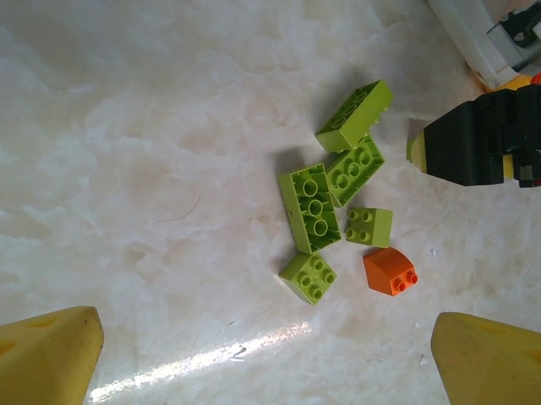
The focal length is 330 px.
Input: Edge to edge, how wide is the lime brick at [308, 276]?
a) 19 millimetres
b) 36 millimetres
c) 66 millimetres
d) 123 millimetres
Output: b) 36 millimetres
